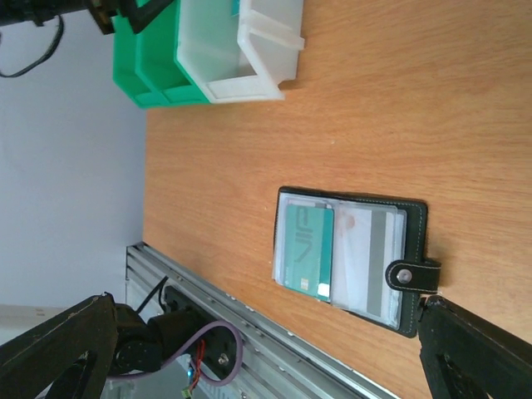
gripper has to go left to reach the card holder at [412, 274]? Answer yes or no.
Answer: No.
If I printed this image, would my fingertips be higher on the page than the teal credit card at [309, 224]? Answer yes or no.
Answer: No.
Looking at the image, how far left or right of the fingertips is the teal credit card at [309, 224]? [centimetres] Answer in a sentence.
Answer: The lateral move that lines the hand up with the teal credit card at [309, 224] is 4.1 cm to the right.
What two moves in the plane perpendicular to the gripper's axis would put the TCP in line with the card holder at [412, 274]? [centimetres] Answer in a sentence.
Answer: Aligning the claw with the card holder at [412, 274] in the gripper's frame takes 9.8 cm to the right and 6.9 cm down.
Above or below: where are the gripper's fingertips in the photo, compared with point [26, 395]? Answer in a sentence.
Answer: The gripper's fingertips appear above point [26, 395] in the photo.
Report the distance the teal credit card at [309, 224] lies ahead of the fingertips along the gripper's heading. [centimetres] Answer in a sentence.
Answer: The forward distance from the fingertips along the tool axis to the teal credit card at [309, 224] is 19.5 cm.
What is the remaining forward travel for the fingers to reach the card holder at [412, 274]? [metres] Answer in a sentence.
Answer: The remaining forward travel before the fingers are even with the card holder at [412, 274] is 0.103 m.
